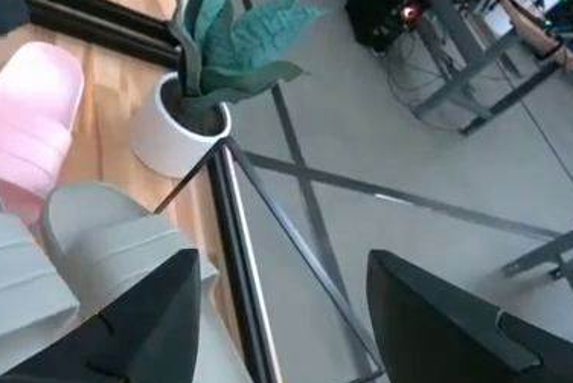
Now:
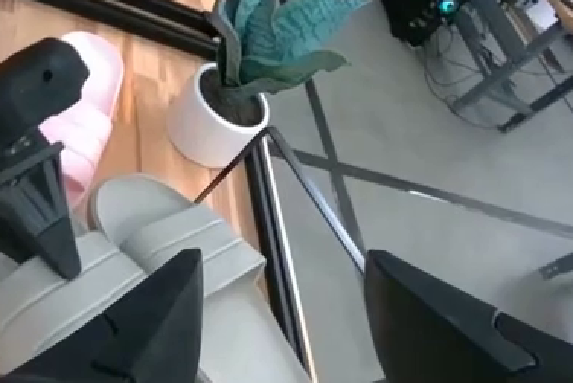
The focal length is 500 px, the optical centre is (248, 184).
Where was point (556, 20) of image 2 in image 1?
[512, 27]
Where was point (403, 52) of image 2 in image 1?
[367, 58]
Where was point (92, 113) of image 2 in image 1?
[51, 126]
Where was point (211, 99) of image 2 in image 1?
[172, 110]
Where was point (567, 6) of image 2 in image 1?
[521, 14]
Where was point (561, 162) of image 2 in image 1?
[520, 163]
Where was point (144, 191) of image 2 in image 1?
[101, 200]
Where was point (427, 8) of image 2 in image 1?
[389, 15]
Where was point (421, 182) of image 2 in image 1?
[387, 185]
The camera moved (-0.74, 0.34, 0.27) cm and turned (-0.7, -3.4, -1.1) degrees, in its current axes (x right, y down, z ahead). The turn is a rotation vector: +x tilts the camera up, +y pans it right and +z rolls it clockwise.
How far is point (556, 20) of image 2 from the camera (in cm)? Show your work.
Match in image 1: (512, 27)
Lens distortion: small
With the camera's turn undone = (512, 27) rotated by (0.7, 3.4, 1.1) degrees = (556, 20)
Parallax in x = 556 − 556 = 0 px, too small to triangulate
Depth by eye ≈ 291.2 cm
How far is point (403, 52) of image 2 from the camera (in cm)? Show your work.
Match in image 1: (367, 58)
Lens distortion: small
With the camera's turn undone = (367, 58) rotated by (0.7, 3.4, 1.1) degrees = (402, 52)
Parallax in x = 402 − 403 = -1 px, too small to triangulate
Depth by eye ≈ 338.6 cm
